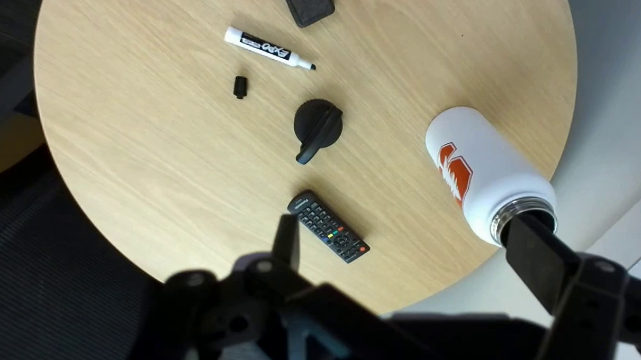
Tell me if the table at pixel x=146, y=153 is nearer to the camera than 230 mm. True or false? false
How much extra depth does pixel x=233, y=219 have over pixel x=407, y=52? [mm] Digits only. 130
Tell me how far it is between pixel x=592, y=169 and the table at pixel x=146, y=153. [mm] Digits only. 673
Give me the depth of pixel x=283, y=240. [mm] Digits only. 133
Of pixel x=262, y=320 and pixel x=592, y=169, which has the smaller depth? pixel x=262, y=320
